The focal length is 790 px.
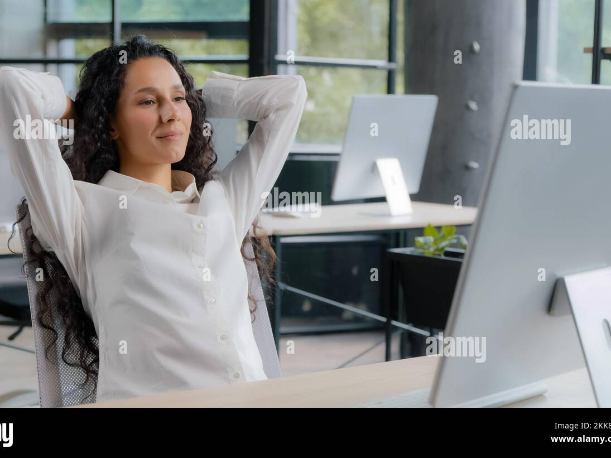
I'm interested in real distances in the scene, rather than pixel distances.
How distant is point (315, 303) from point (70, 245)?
3.27m

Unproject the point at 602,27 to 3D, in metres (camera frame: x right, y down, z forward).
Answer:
(0.95, -0.65, 2.54)

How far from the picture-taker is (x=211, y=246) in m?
1.47

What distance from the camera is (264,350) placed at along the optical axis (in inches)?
63.0

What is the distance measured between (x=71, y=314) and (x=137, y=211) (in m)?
0.22

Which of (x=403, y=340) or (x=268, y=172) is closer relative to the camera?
(x=268, y=172)

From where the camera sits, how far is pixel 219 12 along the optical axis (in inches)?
169

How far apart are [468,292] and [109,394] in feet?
2.47

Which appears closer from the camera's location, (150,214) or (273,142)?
(150,214)

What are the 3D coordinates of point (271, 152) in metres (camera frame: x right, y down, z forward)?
(-0.07, -0.16, 1.69)

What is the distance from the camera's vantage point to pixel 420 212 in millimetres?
3715

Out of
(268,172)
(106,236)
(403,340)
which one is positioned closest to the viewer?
(106,236)

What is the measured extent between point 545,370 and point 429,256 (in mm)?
2016

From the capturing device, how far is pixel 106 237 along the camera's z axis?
141 centimetres

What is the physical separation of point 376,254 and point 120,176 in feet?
10.8

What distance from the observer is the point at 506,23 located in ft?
13.1

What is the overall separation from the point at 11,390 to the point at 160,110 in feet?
7.95

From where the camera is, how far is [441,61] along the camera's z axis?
159 inches

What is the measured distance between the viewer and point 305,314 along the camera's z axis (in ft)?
15.0

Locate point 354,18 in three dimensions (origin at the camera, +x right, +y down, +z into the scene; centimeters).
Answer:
(28, -119, 445)

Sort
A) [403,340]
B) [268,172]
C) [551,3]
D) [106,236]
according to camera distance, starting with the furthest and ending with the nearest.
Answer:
[551,3]
[403,340]
[268,172]
[106,236]

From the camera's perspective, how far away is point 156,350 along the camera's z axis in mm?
1358

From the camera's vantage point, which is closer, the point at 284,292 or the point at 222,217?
the point at 222,217
